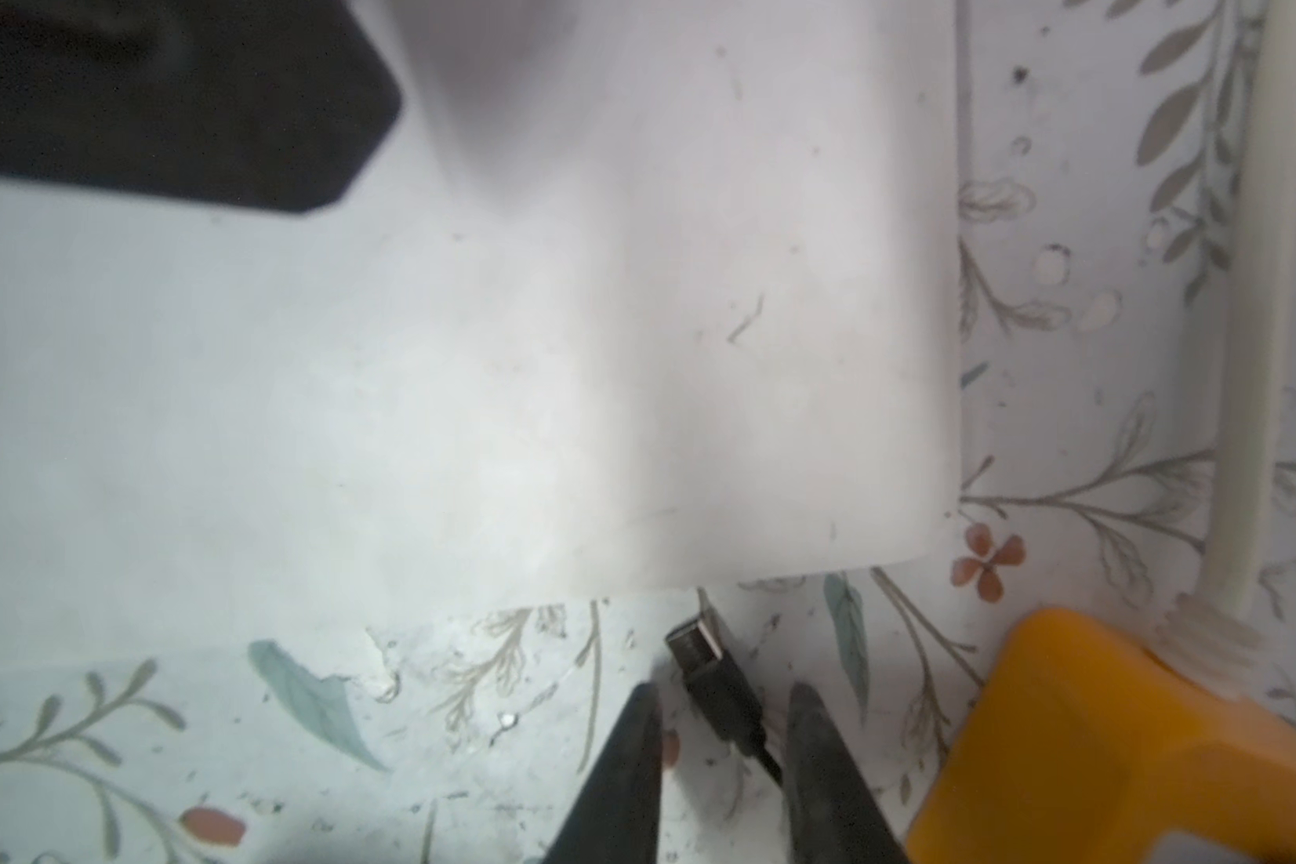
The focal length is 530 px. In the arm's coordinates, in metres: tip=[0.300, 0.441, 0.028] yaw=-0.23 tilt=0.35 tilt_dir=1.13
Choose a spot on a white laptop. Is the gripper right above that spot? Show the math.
White laptop: at (549, 324)
Where the gripper would land: (726, 716)
Offset right in the image ~ -0.027 m
Offset up in the image ~ 0.064 m
Image right, in the arm's axes = (cos(yaw), sin(yaw)) = (cos(-0.23), sin(-0.23)) = (0.974, -0.228)
Image up, in the arm's axes = (-sin(yaw), cos(yaw)) = (0.228, 0.974)
Move = offset right * image right + offset up * image up = -0.027 * (0.974, -0.228) + 0.064 * (0.228, 0.974) = (-0.012, 0.068) m
Target = tip + move = (0.300, 0.441) + (-0.012, 0.068) = (0.288, 0.509) m
Length of the move = sqrt((-0.012)**2 + 0.068**2) = 0.069 m
Lined up (within 0.02 m)? 0.069 >= 0.02, so no
